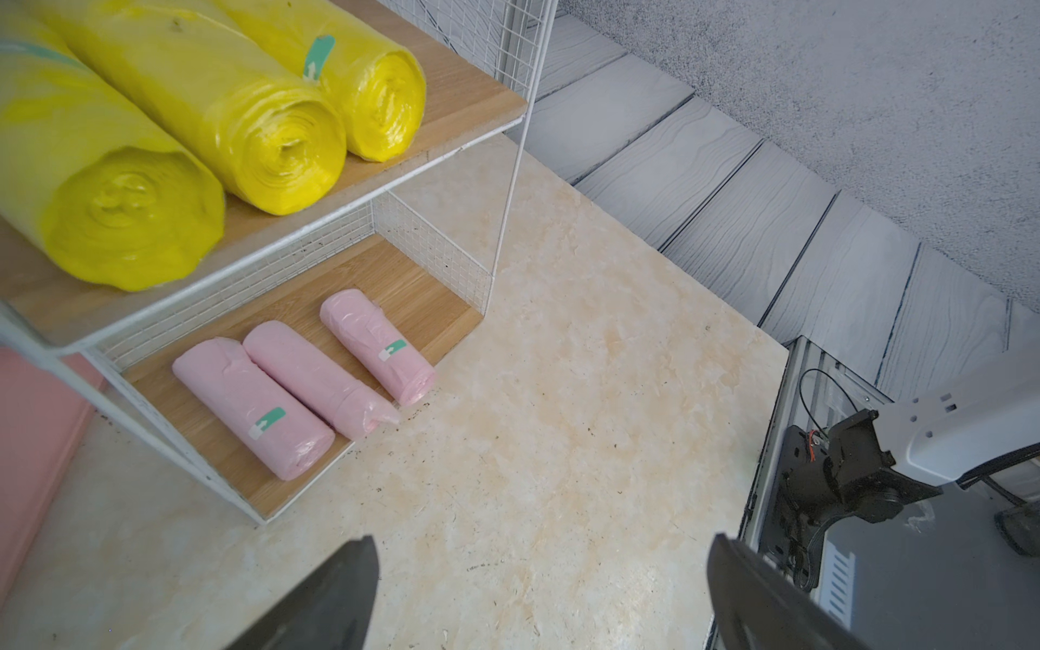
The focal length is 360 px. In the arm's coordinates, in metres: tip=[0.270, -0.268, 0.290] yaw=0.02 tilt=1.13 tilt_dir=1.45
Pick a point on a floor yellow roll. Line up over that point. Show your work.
Floor yellow roll: at (110, 197)
Where the gripper would land: (443, 610)
Gap right in the picture: about -0.141 m
Gap up in the picture: about 0.091 m
Picture right, in the arm's axes = (cos(yaw), sin(yaw)) = (cos(0.02), sin(0.02)) = (1.000, 0.020)
Picture up, in the arm's axes = (-sin(yaw), cos(yaw)) = (-0.020, 1.000)
Move = gap right * picture right + gap up * picture up = -0.141 * (1.000, 0.020) + 0.091 * (-0.020, 1.000) = (-0.143, 0.088) m
New position = tip + move = (0.270, -0.268) + (-0.143, 0.088) = (0.127, -0.180) m
Distance to move = sqrt((-0.143)^2 + 0.088^2) = 0.168 m
Already lined up (within 0.02 m)? 0.168 >= 0.02, so no
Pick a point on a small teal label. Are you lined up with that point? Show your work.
Small teal label: at (323, 44)
Where the gripper would land: (443, 610)
Gap right in the picture: about -0.106 m
Gap up in the picture: about 0.190 m
Picture right, in the arm's axes = (cos(yaw), sin(yaw)) = (cos(0.02), sin(0.02)) = (1.000, 0.020)
Picture up, in the arm's axes = (-sin(yaw), cos(yaw)) = (-0.020, 1.000)
Move = gap right * picture right + gap up * picture up = -0.106 * (1.000, 0.020) + 0.190 * (-0.020, 1.000) = (-0.110, 0.188) m
New position = tip + move = (0.270, -0.268) + (-0.110, 0.188) = (0.160, -0.080) m
Distance to move = sqrt((-0.110)^2 + 0.188^2) = 0.218 m
Lined up (within 0.02 m)? 0.218 >= 0.02, so no
